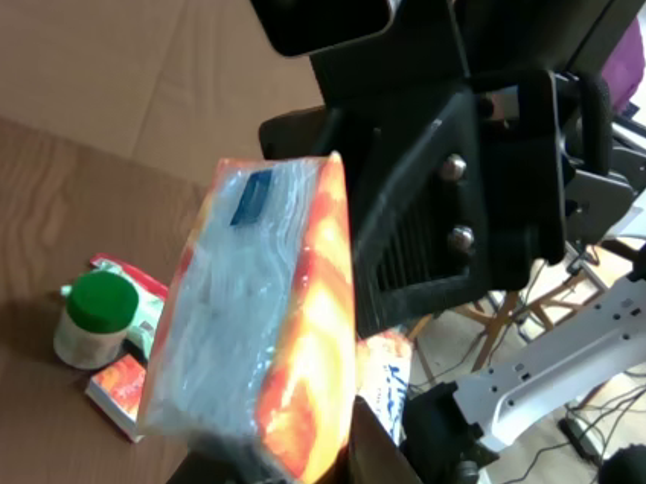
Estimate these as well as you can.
Tell me the distance from the viewpoint to the spot at pixel (247, 117). Tell me briefly.
Answer:
83.0 cm, roughly.
What depth does the camera see the spot at pixel (83, 206) at? Tell me briefly.
Answer:
The spot at pixel (83, 206) sits about 68.9 cm away.
The spot at pixel (310, 361) vs the spot at pixel (517, 387): is the first one farther from the camera? Reply YES or NO.
Answer:
NO
What distance separates the spot at pixel (567, 318) from the spot at pixel (494, 346)? Tell me briefly.
Answer:
Straight line: 190.0 cm.
Estimate how far from the lens the spot at pixel (99, 309) is. Tell me briefly.
Answer:
It's about 46.0 cm away.
What's the depth of the spot at pixel (567, 318) in this frame? Tell me briefly.
Answer:
Looks like 50.5 cm.
